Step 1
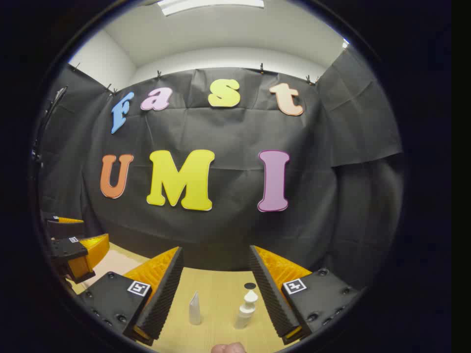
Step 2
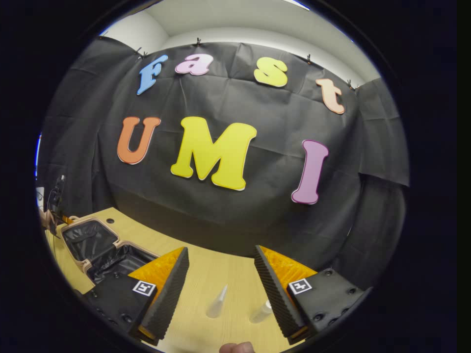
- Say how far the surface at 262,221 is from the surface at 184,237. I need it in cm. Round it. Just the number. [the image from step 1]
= 38
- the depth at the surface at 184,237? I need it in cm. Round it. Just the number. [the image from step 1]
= 70
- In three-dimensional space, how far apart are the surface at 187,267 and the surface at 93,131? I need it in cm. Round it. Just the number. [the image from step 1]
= 128
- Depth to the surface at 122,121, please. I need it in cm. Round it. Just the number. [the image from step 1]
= 81
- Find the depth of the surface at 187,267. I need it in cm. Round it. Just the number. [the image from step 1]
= 69
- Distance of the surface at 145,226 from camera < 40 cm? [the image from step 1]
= no
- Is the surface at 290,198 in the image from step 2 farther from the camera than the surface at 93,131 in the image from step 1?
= no
